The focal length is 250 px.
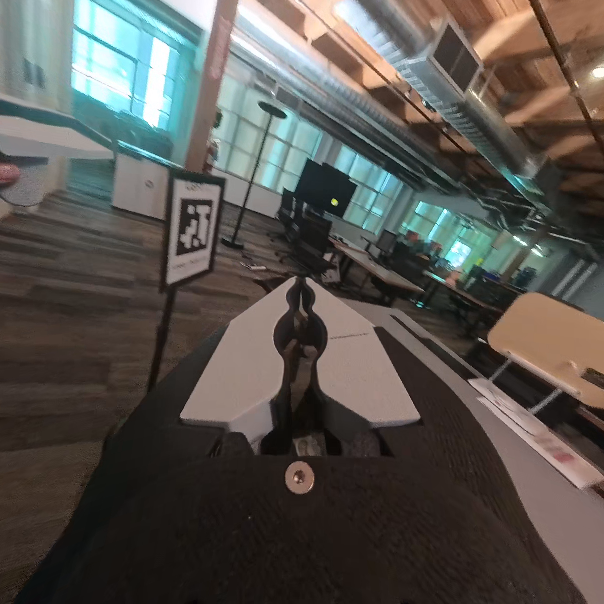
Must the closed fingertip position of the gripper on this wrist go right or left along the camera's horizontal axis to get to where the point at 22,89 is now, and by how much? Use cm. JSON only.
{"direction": "left", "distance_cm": 217.5}

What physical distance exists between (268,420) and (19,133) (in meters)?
0.236

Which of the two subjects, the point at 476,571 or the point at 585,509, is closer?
the point at 476,571

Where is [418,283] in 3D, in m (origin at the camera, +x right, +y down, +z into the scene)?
(1.691, -0.263, 3.687)

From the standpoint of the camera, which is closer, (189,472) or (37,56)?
(189,472)

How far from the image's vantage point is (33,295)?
1.537m

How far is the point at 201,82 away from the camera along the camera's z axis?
2374mm

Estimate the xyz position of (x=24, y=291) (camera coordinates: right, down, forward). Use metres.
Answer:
(-1.685, -0.062, 1.537)

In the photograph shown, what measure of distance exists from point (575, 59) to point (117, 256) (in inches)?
197.18

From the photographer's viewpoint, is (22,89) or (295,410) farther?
(22,89)

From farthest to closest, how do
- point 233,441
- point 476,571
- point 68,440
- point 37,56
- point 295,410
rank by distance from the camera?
1. point 37,56
2. point 295,410
3. point 68,440
4. point 233,441
5. point 476,571

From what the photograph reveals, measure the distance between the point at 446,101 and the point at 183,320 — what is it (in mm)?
3540

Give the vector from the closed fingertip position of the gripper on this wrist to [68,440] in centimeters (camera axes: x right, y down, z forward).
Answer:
(-90.3, 55.0, 82.6)

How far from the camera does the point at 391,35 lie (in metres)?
2.267

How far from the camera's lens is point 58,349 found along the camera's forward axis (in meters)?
1.293

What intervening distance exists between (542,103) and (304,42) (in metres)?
3.403

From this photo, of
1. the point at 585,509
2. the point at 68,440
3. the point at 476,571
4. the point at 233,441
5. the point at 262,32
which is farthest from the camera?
the point at 262,32

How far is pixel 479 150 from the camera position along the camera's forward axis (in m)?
3.667

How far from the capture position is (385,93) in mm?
4823

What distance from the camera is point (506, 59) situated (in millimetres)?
2608

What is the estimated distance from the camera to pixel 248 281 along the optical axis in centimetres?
300.7

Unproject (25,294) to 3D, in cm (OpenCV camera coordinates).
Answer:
(-165.9, -4.2, 151.8)

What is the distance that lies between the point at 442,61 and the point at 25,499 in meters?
3.921

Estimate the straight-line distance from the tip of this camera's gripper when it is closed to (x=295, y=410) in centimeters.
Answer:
143.8

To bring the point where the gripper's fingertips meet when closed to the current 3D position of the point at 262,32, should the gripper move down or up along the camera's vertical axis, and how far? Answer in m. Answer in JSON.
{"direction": "up", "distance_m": 3.833}

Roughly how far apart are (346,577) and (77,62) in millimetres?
6855

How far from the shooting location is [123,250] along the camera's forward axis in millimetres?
2473
